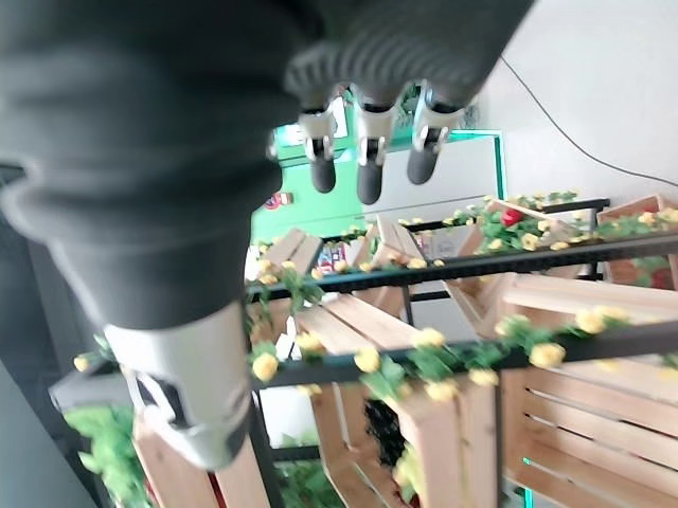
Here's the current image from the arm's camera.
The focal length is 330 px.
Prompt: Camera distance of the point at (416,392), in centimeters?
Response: approximately 41.0 centimeters

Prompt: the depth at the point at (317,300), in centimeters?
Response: approximately 79.5 centimeters

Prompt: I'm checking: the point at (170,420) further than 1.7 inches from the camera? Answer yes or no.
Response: yes

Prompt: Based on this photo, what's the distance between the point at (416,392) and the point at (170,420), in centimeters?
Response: approximately 38.7 centimeters

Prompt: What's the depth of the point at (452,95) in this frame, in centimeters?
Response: approximately 9.9 centimeters

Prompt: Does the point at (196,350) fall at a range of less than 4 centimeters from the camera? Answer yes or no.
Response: no

